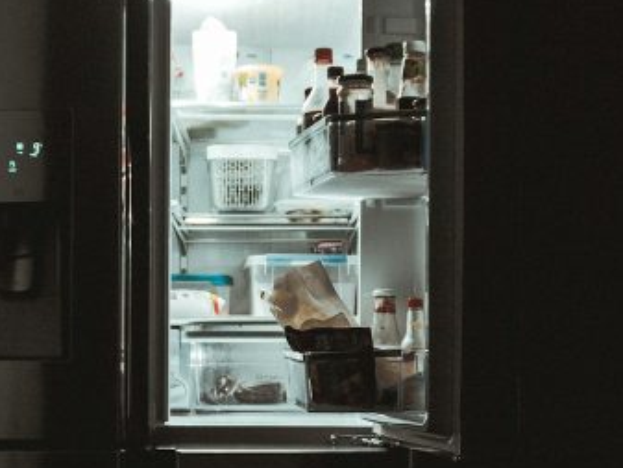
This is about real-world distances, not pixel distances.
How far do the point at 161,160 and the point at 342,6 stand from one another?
0.74 meters

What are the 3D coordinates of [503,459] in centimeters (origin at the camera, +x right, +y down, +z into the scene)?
(27, 32, 144)

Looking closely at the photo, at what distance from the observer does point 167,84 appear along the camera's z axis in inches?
76.1

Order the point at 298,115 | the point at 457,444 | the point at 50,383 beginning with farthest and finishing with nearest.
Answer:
the point at 298,115, the point at 50,383, the point at 457,444

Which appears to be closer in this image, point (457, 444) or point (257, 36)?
point (457, 444)

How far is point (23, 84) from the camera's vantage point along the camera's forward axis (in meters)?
1.86

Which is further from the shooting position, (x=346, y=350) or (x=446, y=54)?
(x=346, y=350)

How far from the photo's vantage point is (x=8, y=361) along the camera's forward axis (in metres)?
1.82

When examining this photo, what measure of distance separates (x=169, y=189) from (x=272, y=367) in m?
0.52

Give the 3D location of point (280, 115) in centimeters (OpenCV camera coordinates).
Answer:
(-7, -26, 224)

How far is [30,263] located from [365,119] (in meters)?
0.66

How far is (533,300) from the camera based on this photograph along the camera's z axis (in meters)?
1.49

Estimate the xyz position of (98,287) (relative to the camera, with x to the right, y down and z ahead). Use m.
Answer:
(-0.39, 0.10, 1.84)

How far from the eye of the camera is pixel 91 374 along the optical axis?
1.82m

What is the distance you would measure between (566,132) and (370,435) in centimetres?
69

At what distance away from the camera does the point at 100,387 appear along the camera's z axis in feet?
5.97

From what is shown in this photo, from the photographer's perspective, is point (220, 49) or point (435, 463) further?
point (220, 49)

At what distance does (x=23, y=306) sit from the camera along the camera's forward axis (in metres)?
1.87

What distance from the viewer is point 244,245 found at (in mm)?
2464

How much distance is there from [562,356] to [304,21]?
1.24 m

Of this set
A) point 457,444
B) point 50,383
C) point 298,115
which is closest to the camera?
point 457,444

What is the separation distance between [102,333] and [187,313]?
483 mm

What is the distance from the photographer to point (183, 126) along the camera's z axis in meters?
2.33
